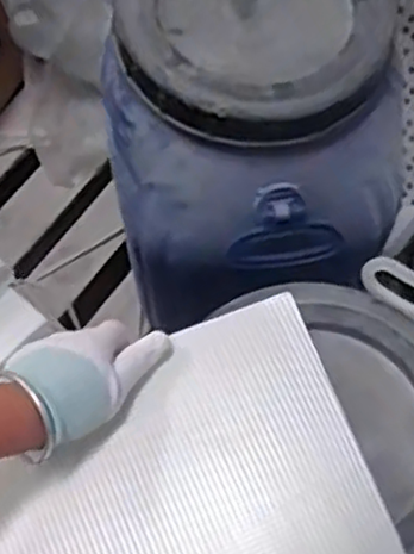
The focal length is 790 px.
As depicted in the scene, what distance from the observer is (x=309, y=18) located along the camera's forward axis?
81.9cm

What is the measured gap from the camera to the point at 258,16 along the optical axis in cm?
82.6

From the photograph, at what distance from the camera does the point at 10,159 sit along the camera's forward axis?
1.324m

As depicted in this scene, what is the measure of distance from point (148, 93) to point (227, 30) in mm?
108

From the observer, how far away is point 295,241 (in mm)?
851

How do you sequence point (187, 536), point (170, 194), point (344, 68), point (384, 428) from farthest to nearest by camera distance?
point (170, 194), point (344, 68), point (384, 428), point (187, 536)

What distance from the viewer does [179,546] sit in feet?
1.789

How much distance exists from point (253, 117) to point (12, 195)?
25.38 inches

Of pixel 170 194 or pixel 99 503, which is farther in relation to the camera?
pixel 170 194

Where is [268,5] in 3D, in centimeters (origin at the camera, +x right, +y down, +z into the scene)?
(6.1, -26.7, 82.9)

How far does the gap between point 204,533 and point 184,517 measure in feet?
0.058

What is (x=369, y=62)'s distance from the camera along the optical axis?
0.763 metres

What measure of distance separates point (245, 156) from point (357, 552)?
41.6 cm

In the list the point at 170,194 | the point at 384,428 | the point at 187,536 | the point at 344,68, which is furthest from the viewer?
the point at 170,194

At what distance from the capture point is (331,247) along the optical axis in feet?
2.828

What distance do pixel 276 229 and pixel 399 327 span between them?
0.192m

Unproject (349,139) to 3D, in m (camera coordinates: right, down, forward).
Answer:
(0.141, -0.133, 0.806)

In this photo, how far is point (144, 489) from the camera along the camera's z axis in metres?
0.559

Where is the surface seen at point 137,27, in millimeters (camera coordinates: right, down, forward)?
(-66, -233, 791)

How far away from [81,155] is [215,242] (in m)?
0.511

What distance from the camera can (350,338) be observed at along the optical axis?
0.691 metres

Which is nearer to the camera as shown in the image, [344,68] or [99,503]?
[99,503]

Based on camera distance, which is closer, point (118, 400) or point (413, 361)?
point (118, 400)
